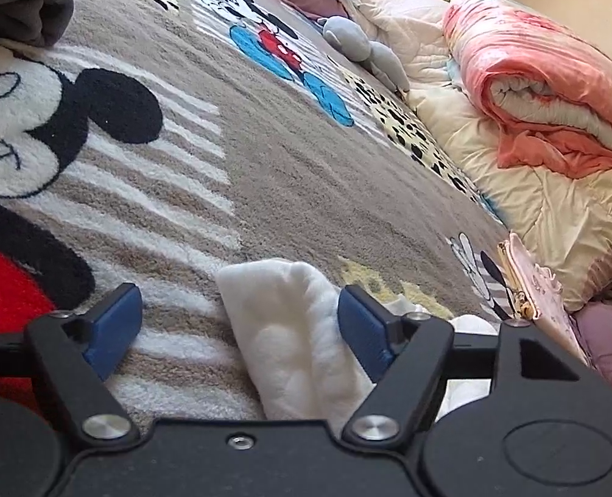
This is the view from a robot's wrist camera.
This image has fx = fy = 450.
How far back is the point at (317,147) relative to the point at (225,341), as seen by the camera (millimetres)? Digits only.
Answer: 210
whats closer to the camera the point at (140,159) or the point at (530,283)
Answer: point at (140,159)
Please tell me the depth of the point at (430,331) as seen from the camera. I need it in millimetres. Digits only.
Answer: 99
How far away does the point at (288,382) sit from the point where this was shot (millimetres)? Digits only.
Answer: 148
